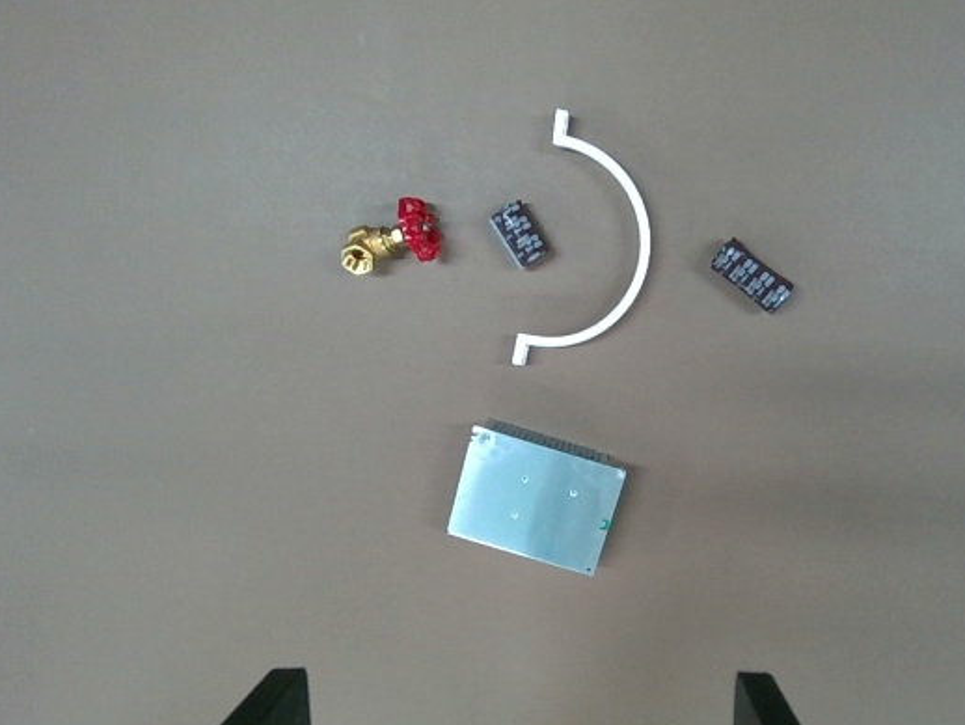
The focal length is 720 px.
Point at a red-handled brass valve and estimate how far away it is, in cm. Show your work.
Location: (414, 233)
Edges: (345, 244), (438, 224)
Size in pixels = √((438 - 345)² + (244 - 224)²) = 95 px
Physical size ≈ 7.6 cm
Depth = focal length · physical size / size in pixels = 720 · 7.6 / 95 = 57.6 cm
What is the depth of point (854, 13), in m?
0.532
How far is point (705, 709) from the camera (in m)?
0.675
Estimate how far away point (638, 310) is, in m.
0.593
